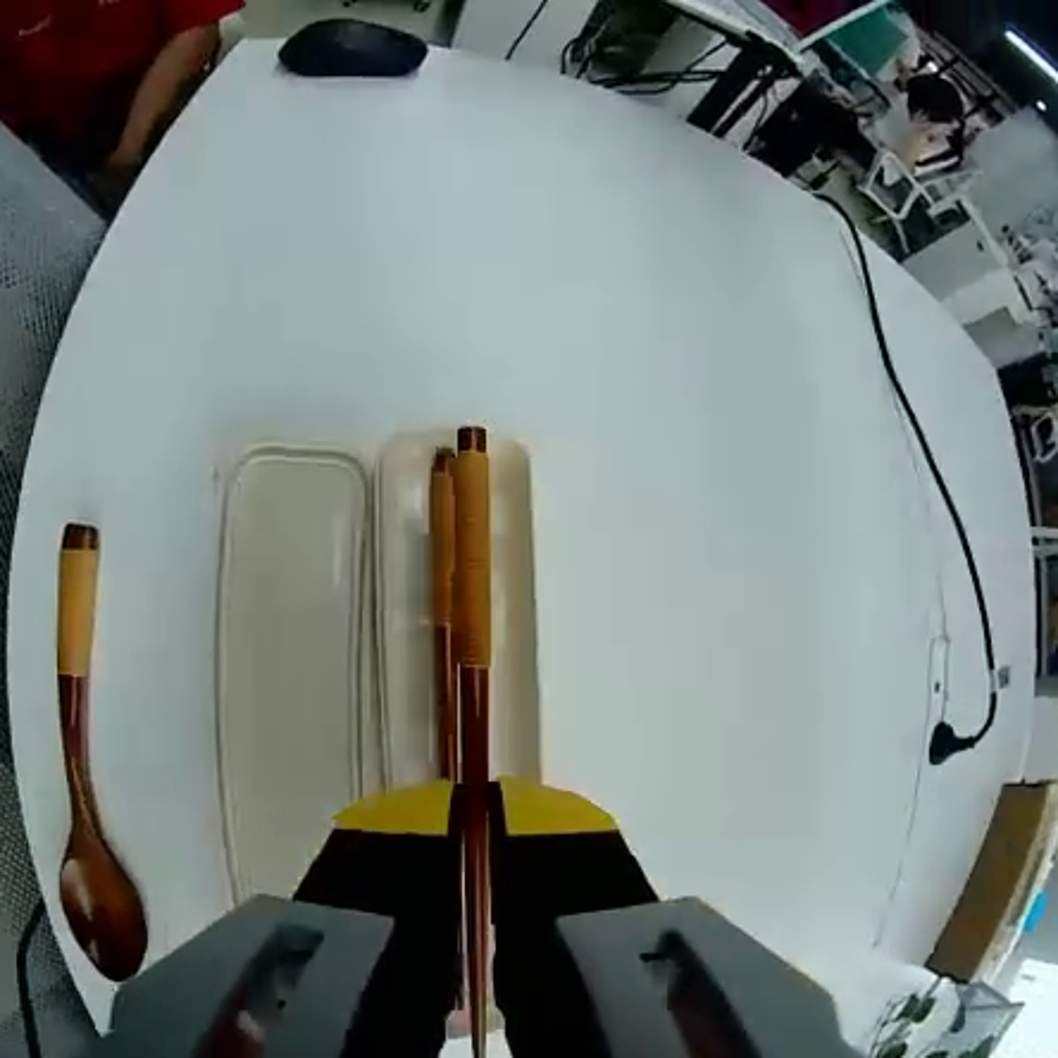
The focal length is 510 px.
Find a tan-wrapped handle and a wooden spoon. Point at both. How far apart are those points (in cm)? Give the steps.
Tan-wrapped handle: pixel (473, 465), depth ≈ 12.6 cm
Wooden spoon: pixel (101, 904), depth ≈ 11.8 cm
Difference across the image ≈ 20.7 cm
Depth difference = 12.6 − 11.8 = 0.8 cm
Total distance = √(difference across the image² + depth difference²) = √(20.7² + 0.8²) = 20.7 cm
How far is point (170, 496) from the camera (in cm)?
16.5
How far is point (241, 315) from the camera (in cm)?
18.0
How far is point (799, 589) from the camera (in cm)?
23.0
